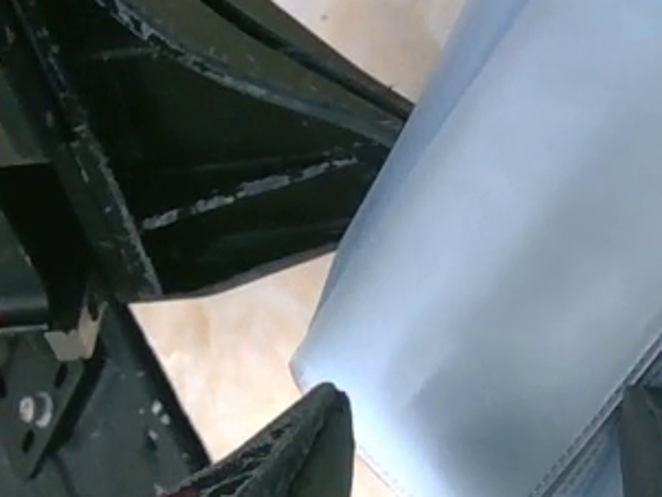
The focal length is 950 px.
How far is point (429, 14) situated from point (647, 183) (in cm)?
13.0

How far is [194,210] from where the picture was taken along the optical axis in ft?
0.705

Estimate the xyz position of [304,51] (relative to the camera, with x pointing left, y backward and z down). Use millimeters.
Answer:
(5, -204, -41)

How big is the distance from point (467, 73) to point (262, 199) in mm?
68

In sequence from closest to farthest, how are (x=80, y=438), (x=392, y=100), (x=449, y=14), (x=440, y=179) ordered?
(x=440, y=179), (x=392, y=100), (x=449, y=14), (x=80, y=438)

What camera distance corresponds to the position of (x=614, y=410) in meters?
0.141

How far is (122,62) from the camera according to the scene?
0.189 metres

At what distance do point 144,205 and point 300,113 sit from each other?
0.129 feet

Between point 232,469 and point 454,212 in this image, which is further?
point 454,212

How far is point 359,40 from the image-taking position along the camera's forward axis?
27.9cm

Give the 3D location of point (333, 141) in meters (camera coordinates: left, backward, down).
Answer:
(-0.001, -0.207, -0.023)

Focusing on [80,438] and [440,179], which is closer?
[440,179]

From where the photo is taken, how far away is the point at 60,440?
38.5 cm

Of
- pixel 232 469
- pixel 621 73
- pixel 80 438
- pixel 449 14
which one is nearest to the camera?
pixel 232 469

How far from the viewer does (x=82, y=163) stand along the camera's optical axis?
0.631 feet

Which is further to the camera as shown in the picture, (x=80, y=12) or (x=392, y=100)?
(x=392, y=100)

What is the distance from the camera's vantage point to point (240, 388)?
1.017 ft

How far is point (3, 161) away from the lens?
183mm

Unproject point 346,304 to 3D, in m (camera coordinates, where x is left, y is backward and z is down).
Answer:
(-0.003, -0.177, 0.010)

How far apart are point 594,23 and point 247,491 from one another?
9.3cm

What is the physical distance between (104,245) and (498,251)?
89 millimetres

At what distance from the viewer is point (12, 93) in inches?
6.77

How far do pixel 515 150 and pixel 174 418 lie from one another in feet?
0.701
